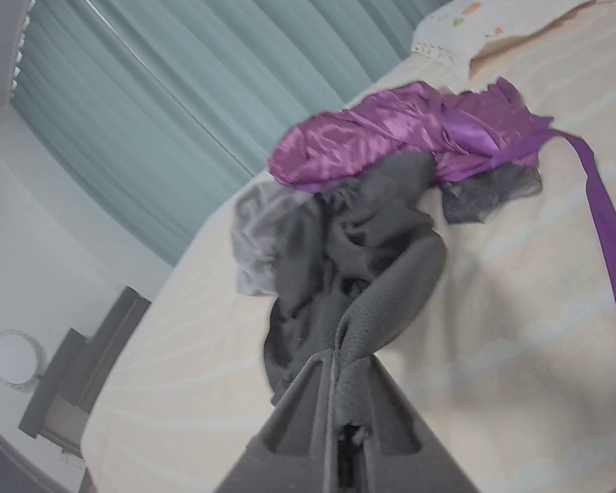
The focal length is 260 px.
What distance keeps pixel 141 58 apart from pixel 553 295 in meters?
2.099

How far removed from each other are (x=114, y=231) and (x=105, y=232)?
90 millimetres

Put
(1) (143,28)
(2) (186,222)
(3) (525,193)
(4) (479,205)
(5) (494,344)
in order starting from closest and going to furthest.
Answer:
(5) (494,344)
(3) (525,193)
(4) (479,205)
(1) (143,28)
(2) (186,222)

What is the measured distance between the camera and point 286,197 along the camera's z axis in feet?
1.257

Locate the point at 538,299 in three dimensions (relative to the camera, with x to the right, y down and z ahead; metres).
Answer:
(0.145, 0.037, 0.128)

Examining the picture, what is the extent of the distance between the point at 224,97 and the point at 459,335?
170.2 centimetres

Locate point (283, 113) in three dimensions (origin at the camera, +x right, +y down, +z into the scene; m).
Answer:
(-0.156, -0.783, 1.434)

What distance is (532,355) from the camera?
4.50 inches

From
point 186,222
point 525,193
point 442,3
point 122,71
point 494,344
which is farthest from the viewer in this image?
point 186,222

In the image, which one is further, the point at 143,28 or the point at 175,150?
the point at 175,150

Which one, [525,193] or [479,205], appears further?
[479,205]

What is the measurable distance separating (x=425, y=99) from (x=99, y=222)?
3.024m

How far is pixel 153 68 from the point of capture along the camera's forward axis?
4.365ft

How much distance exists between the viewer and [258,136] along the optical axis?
1.563 metres

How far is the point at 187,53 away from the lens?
4.098 ft

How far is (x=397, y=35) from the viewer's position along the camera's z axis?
1027 millimetres

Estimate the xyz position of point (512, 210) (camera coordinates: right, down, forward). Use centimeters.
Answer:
(17.1, -2.7, 17.8)

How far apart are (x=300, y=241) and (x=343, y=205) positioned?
62 mm

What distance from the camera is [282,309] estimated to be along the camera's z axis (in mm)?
300

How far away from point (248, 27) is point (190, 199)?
1344 mm

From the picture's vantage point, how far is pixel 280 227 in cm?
38.3

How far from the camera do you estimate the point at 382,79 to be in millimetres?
905

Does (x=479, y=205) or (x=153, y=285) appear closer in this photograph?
(x=479, y=205)
